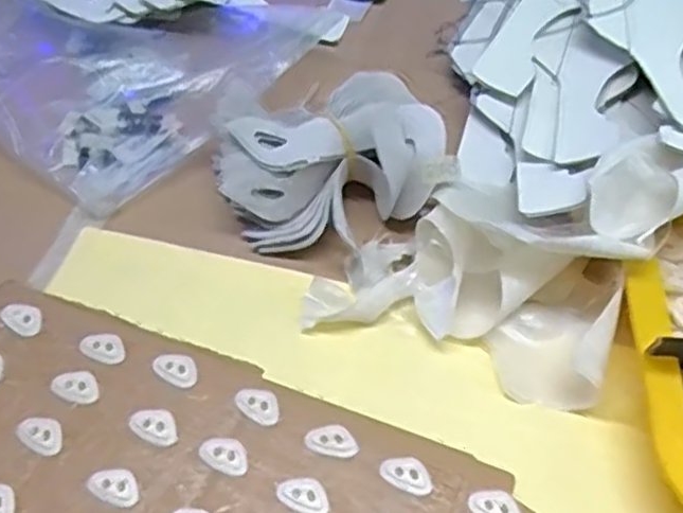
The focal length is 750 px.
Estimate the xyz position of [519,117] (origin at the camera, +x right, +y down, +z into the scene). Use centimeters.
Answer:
(11.1, -8.7, 46.8)

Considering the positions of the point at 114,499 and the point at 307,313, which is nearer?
the point at 114,499

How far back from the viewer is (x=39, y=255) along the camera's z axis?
438 mm

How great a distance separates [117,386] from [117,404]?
0.033ft

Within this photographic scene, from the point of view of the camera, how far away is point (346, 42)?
0.548 m

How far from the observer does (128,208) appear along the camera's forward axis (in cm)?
45.7

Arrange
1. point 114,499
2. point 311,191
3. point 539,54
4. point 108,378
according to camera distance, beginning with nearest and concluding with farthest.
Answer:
1. point 114,499
2. point 108,378
3. point 311,191
4. point 539,54

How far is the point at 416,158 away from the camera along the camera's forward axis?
0.423 meters

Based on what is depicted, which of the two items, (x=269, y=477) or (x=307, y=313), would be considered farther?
(x=307, y=313)

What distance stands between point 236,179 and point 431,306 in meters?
0.131

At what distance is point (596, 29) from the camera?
1.548ft

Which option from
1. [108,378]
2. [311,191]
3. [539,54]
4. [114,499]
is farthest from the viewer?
[539,54]

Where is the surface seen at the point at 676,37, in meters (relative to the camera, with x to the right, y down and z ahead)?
(0.209, -0.136, 0.465)

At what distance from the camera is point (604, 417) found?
1.252ft

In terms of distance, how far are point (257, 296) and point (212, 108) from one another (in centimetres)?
11.8

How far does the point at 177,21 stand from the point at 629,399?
0.379 m

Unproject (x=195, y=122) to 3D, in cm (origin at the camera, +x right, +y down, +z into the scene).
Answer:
(-9.0, -8.3, 46.8)

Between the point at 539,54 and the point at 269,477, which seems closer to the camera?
the point at 269,477

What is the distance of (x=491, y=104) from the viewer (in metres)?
0.479

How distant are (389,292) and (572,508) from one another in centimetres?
14.2

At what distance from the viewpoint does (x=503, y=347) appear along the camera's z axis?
40.1 centimetres

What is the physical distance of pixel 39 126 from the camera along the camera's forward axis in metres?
0.475

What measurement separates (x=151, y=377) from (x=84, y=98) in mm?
203
